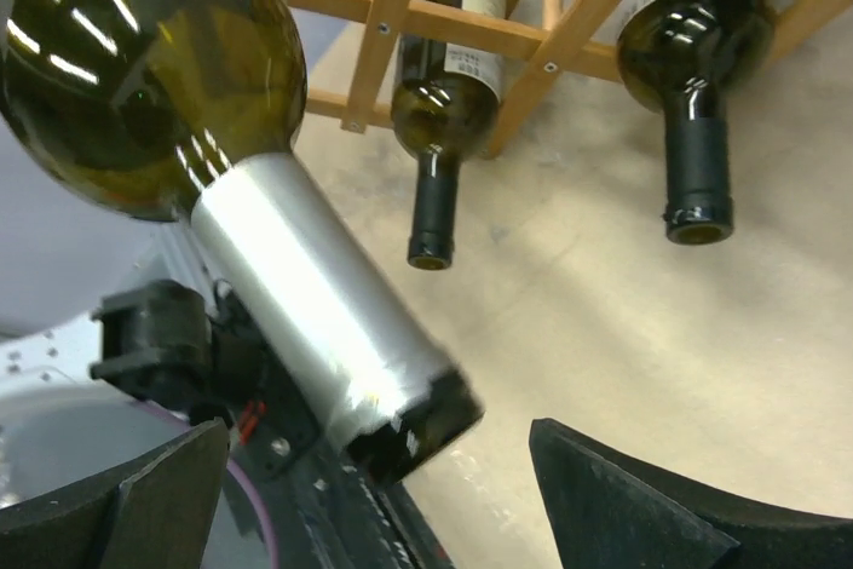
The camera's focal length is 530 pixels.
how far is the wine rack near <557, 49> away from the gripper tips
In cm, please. About 26.3 centimetres
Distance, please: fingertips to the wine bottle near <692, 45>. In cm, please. About 24.9 centimetres
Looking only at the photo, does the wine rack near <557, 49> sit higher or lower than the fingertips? Higher
